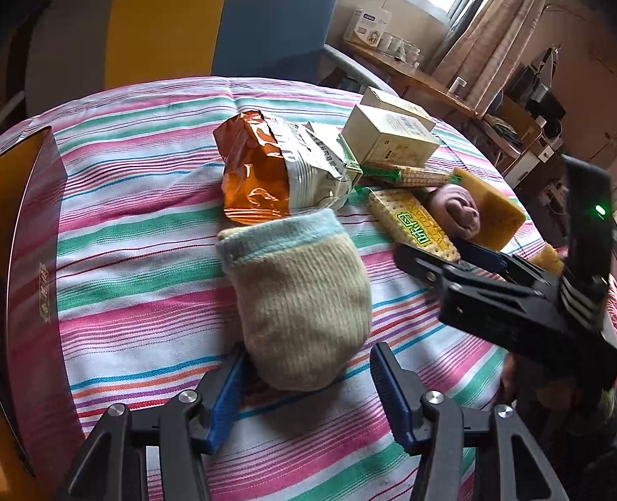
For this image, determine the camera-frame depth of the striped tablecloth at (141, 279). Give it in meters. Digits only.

0.124

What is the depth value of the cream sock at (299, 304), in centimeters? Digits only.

9.9

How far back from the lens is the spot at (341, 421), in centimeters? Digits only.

10.8

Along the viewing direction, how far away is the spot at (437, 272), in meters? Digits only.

0.133

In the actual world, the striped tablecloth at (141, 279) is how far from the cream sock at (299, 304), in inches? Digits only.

3.8

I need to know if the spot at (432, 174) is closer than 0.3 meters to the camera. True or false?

true

